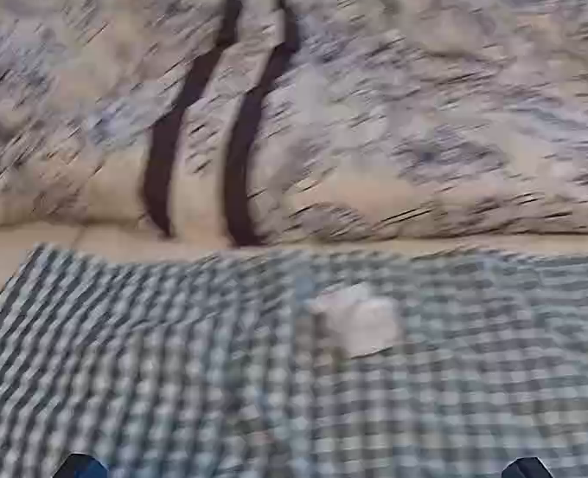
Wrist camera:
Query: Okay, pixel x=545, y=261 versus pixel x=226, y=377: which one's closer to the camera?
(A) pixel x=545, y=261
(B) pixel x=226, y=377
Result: B
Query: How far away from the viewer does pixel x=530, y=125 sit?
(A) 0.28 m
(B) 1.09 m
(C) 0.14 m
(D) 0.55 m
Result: D
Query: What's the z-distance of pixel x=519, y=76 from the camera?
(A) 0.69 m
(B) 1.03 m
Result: A
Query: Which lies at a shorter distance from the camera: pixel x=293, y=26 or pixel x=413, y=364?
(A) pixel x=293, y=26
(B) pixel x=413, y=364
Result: B
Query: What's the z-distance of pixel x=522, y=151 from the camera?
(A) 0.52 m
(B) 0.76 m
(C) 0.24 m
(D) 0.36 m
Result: A
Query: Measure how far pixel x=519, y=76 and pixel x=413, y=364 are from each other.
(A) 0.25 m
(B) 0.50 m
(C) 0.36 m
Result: B
